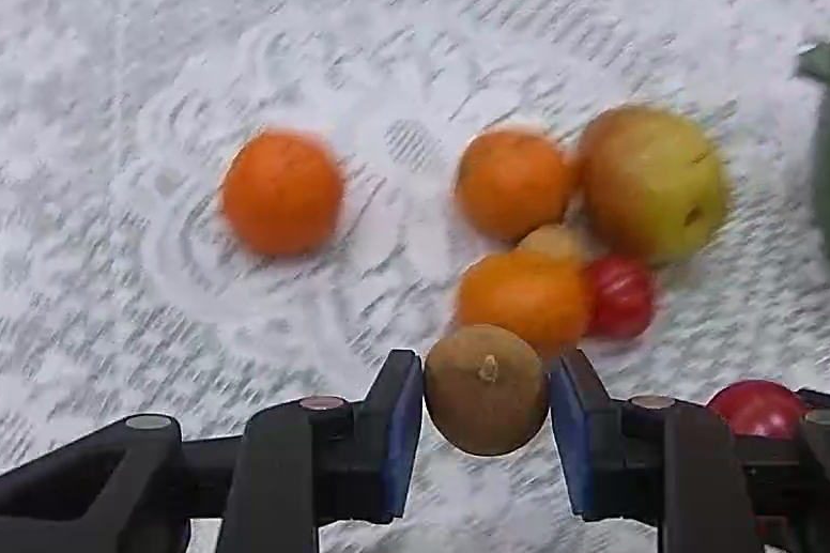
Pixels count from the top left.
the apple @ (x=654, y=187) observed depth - 29.4 cm
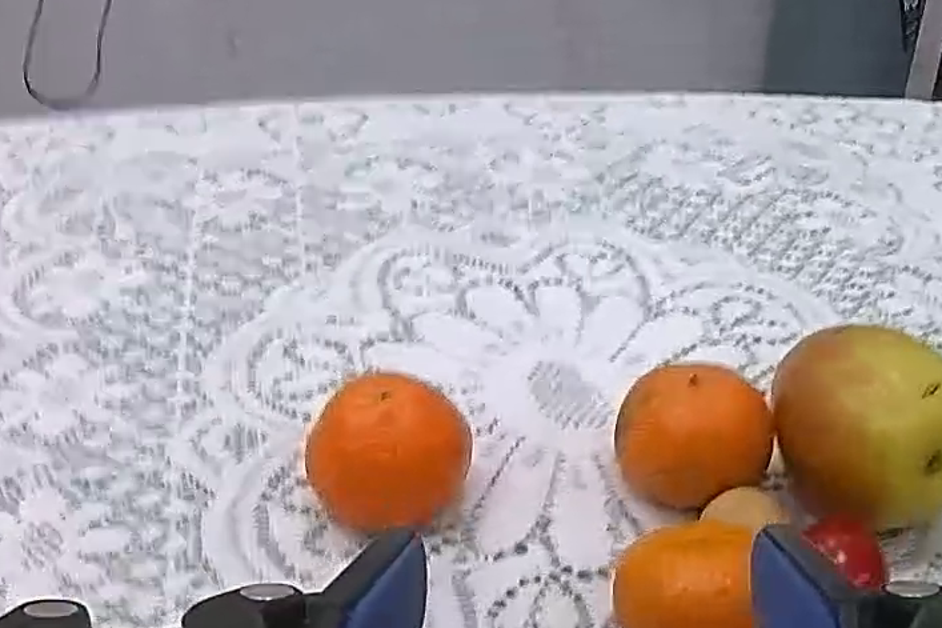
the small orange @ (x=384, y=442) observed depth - 26.3 cm
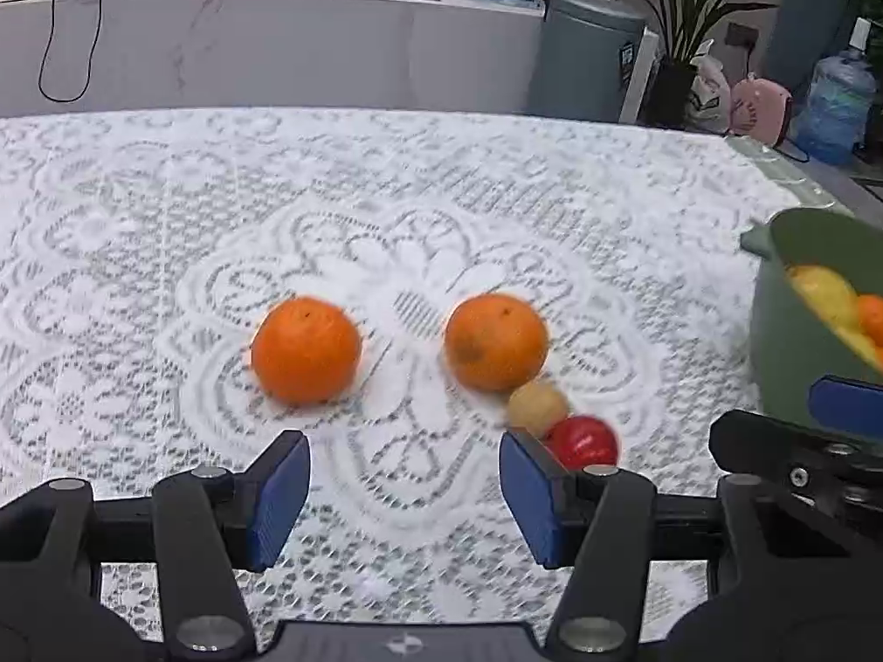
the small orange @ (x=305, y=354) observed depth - 26.2 cm
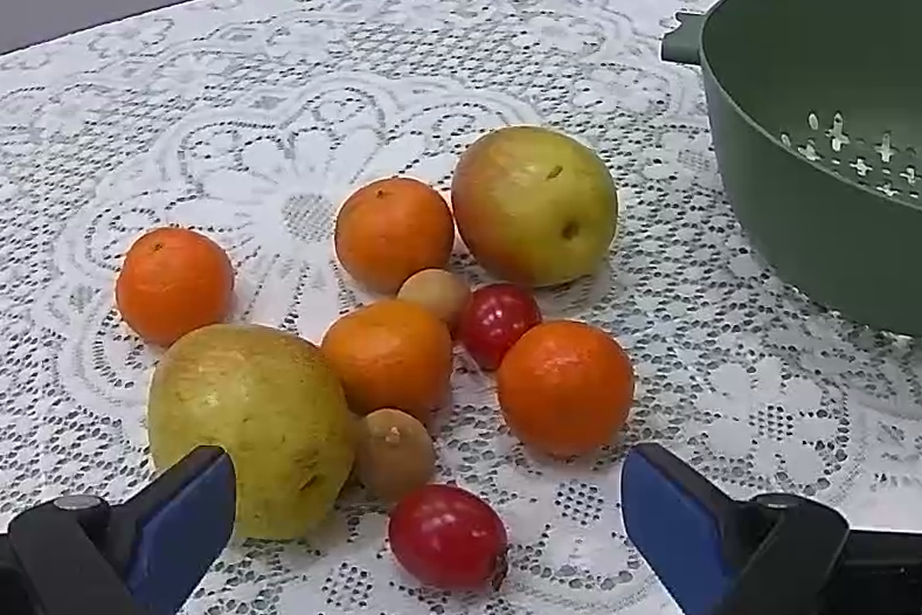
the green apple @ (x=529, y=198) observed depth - 31.1 cm
